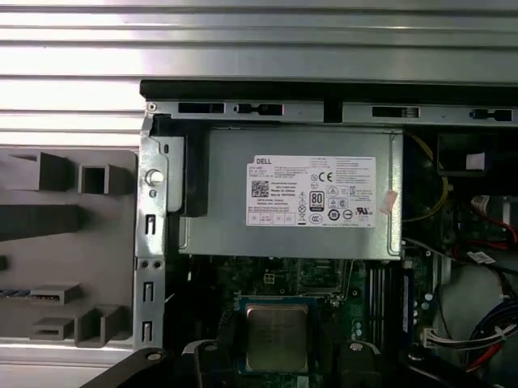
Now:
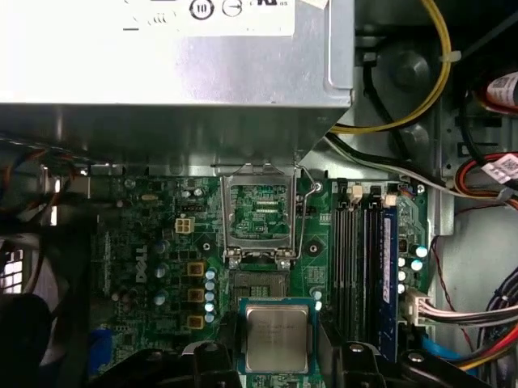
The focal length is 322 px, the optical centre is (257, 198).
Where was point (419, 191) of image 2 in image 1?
[427, 255]
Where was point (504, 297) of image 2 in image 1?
[481, 331]
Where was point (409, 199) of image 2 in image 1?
[420, 259]
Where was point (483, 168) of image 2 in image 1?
[467, 253]
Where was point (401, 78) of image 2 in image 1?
[415, 174]
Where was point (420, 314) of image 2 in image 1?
[427, 339]
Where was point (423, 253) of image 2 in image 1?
[430, 297]
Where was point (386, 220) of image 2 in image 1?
[405, 277]
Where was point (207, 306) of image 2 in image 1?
hidden
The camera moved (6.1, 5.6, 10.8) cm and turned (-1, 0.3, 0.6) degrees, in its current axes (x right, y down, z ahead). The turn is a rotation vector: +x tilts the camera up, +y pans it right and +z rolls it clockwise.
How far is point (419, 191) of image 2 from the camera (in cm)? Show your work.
In image 1: (427, 255)
Lens distortion: small
With the camera's turn undone = (427, 255) rotated by (1, -0.3, -0.6) degrees = (425, 247)
Parallax in y = 247 - 191 = 56 px
Pixels from centre = 247 - 198 = 49 px
Depth = (focal length × move down - pixels from centre × move ahead) / parallax = (322 × 5.6 - 49 × 10.8) / 56 = (1803.2 - 529.2) / 56 = 1274 / 56 = 22.8 cm
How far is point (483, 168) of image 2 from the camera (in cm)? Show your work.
In image 1: (467, 253)
Lens distortion: small
With the camera's turn undone = (467, 253) rotated by (1, -0.3, -0.6) degrees = (465, 245)
Parallax in y = 245 - 168 = 77 px
Pixels from centre = 245 - 198 = 47 px
Depth = (focal length × move down - pixels from centre × move ahead) / parallax = (322 × 5.6 - 47 × 10.8) / 77 = (1803.2 - 507.6) / 77 = 1295.6 / 77 = 16.8 cm
